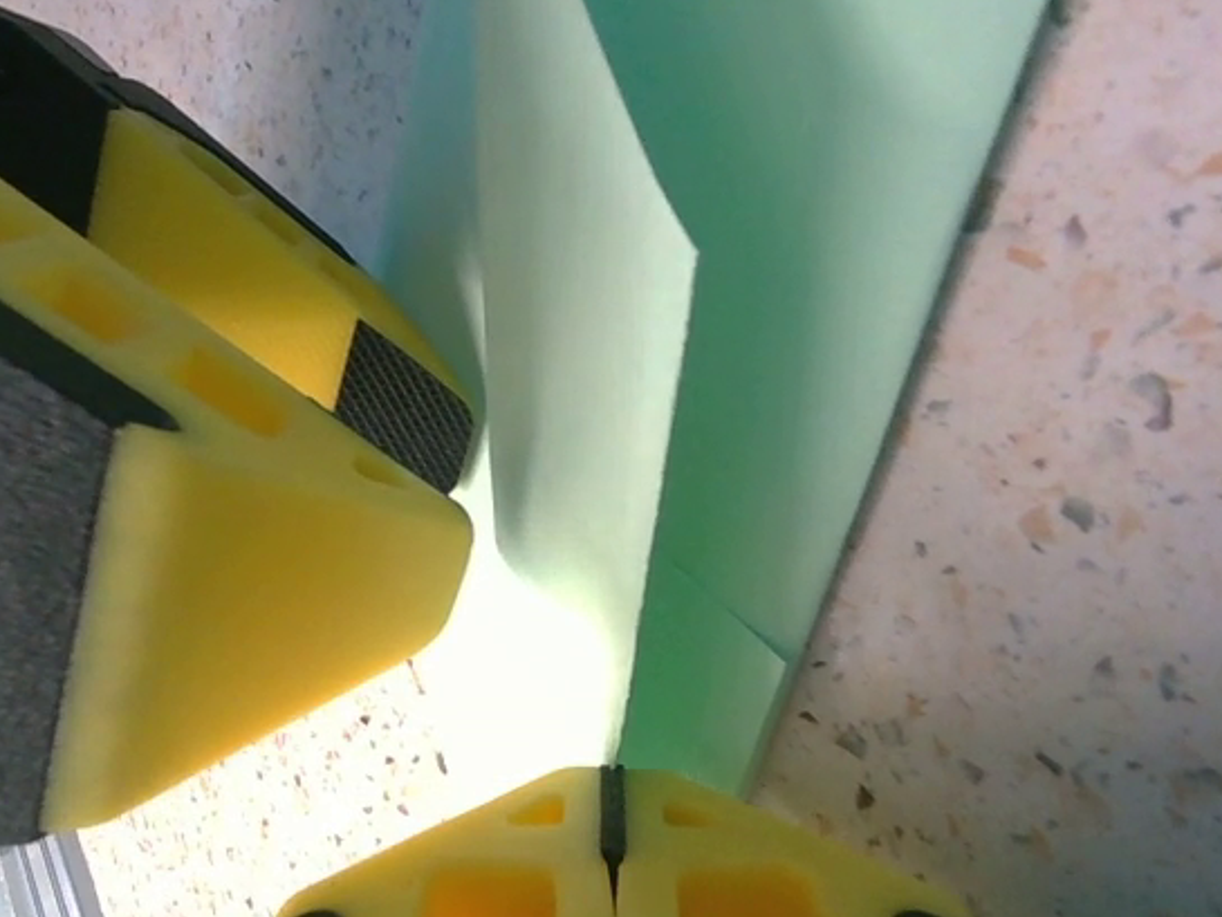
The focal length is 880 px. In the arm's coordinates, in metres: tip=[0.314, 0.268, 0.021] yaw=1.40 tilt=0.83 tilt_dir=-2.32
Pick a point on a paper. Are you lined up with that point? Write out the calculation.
Paper: at (781, 283)
Going straight down, the gripper lands at: (695, 781)
Error right in the image ≈ 0.013 m
Error up in the image ≈ 0.057 m
Image right, in the arm's axes = (cos(yaw), sin(yaw)) = (cos(1.40), sin(1.40)) = (0.170, 0.985)
Image up, in the arm's axes = (-sin(yaw), cos(yaw)) = (-0.985, 0.170)
Move = error right × image right + error up × image up = 0.013 × (0.170, 0.985) + 0.057 × (-0.985, 0.170) = (-0.054, 0.022) m
New position = tip + move = (0.314, 0.268) + (-0.054, 0.022) = (0.260, 0.290) m
Distance to move = √((-0.054)² + 0.022²) = 0.058 m
Lined up (within 0.02 m)? 0.058 ≥ 0.02, so no
